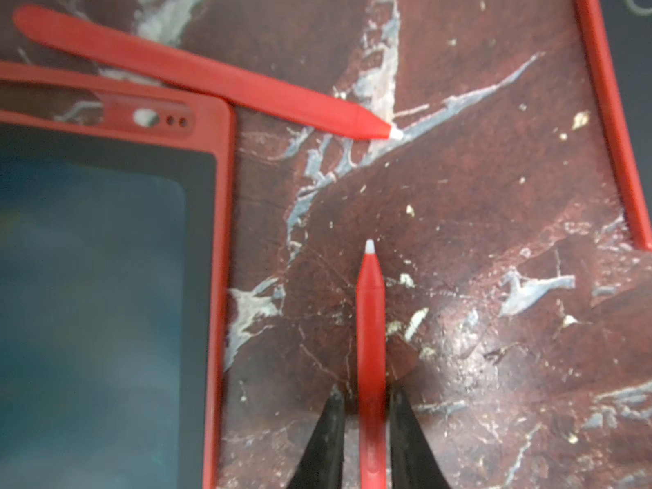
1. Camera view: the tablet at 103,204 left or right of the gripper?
Left
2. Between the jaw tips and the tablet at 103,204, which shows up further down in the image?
The jaw tips
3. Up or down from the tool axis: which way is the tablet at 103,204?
Up
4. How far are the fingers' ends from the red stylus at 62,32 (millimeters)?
141 mm
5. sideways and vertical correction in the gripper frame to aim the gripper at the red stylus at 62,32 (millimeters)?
Left 89 mm, up 103 mm
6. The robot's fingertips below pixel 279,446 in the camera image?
No
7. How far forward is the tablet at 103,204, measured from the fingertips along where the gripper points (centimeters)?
2 cm
